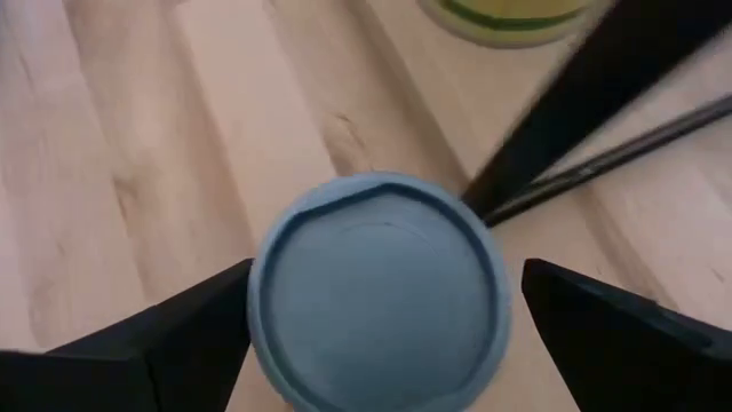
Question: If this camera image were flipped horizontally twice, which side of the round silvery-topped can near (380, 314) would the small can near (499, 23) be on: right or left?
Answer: right

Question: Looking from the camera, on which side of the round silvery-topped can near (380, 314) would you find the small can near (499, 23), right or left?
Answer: right

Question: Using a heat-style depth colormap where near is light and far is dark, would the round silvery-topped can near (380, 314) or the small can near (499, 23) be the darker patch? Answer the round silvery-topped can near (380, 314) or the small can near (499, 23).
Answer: the small can

